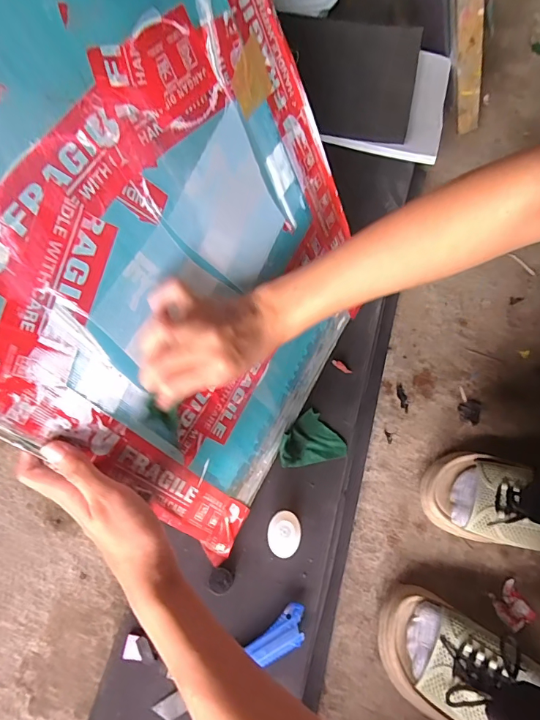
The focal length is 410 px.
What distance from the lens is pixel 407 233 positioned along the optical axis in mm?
296

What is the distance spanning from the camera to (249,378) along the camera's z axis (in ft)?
1.345

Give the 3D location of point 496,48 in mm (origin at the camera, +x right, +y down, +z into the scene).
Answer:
(489, -671, 932)

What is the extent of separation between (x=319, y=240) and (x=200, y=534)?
32.7cm

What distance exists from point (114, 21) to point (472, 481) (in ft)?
1.783

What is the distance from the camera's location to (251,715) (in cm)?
20.1

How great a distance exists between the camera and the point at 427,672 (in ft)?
1.357

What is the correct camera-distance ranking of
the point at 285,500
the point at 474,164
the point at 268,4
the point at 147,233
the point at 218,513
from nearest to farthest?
the point at 147,233
the point at 268,4
the point at 218,513
the point at 285,500
the point at 474,164

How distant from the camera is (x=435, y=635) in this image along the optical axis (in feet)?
1.388

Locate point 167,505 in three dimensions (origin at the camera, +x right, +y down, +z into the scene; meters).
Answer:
(-0.089, 0.126, 0.352)

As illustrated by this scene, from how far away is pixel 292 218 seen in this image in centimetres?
41.2

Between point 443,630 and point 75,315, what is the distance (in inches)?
18.21

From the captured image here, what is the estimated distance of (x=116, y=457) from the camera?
11.98 inches

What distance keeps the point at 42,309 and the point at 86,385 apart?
0.058 meters

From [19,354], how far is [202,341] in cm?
11.2

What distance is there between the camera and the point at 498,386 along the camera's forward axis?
1.934ft

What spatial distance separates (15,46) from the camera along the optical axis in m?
0.214

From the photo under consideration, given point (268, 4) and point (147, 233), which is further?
point (268, 4)

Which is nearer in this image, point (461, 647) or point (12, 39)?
point (12, 39)

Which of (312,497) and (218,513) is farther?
(312,497)

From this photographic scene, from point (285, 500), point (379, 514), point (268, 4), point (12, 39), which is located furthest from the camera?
point (379, 514)

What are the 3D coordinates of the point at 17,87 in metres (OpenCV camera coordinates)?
(-0.131, -0.141, 0.218)

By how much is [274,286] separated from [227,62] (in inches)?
6.58
